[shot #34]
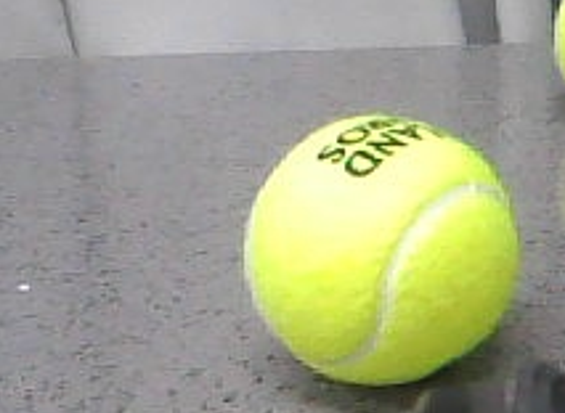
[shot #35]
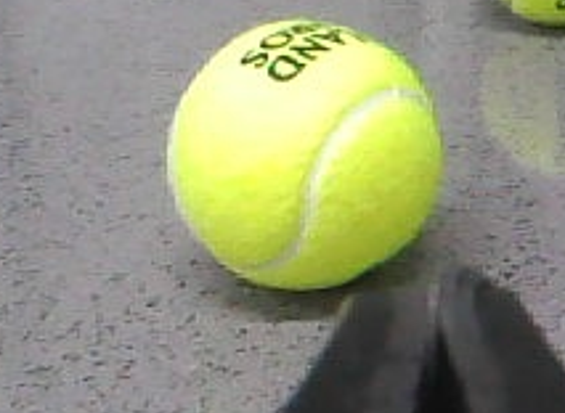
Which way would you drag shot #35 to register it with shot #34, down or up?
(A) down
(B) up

A

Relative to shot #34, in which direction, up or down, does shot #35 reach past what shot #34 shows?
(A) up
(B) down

B

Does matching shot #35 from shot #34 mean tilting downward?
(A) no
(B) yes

B

